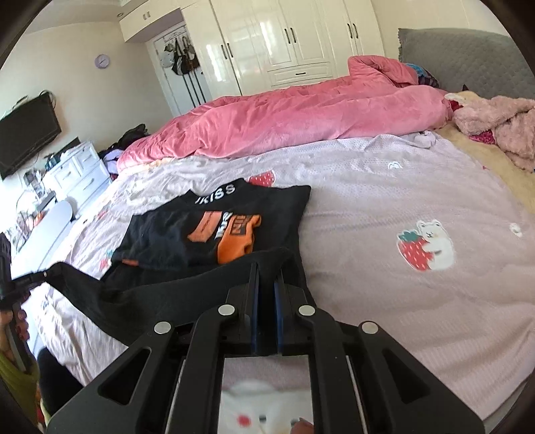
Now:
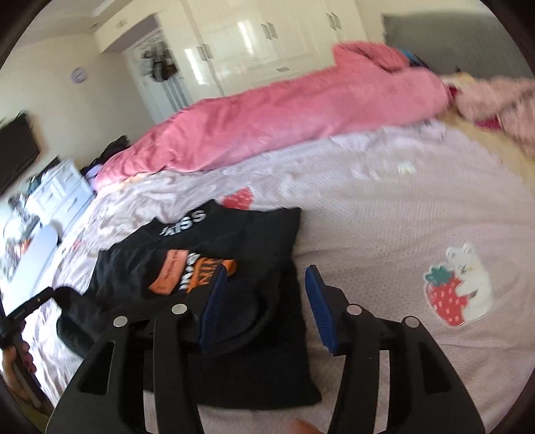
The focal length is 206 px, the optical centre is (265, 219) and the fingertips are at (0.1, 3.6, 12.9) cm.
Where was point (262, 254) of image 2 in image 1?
[280, 215]
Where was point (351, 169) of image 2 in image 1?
[350, 163]
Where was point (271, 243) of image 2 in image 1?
[288, 207]
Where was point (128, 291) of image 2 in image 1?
[165, 241]
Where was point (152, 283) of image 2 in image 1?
[190, 234]
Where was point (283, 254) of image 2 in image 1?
[296, 216]
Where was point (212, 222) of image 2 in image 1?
[241, 193]
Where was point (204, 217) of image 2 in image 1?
[234, 190]
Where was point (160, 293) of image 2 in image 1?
[197, 241]
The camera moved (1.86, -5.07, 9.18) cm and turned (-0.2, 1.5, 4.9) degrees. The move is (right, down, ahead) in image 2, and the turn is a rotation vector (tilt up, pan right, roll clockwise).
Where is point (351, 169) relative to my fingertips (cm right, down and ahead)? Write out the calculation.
In image 1: (350, 163)
Lens distortion: too large to triangulate
Estimated depth ≈ 29.7 cm
Right of the camera ≈ 13.6 cm
Down from the camera ≈ -7.9 cm
Offset = (right, down, depth) − fingertips = (13.6, -7.9, 29.7) − (0.1, 3.6, 12.9) = (13.5, -11.5, 16.8) cm
If I closed now, would that point be between the fingertips? no
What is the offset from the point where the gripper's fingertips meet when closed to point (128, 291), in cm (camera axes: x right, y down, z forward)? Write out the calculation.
In image 1: (165, 241)
Lens distortion: too large to triangulate
Estimated depth ≈ 22.8 cm
Right of the camera ≈ -19.2 cm
Down from the camera ≈ 10.1 cm
Offset = (right, down, depth) − fingertips = (-19.2, 10.1, 22.8) − (0.1, 3.6, 12.9) = (-19.3, 6.5, 9.9) cm
If I closed now, would that point be between the fingertips? no
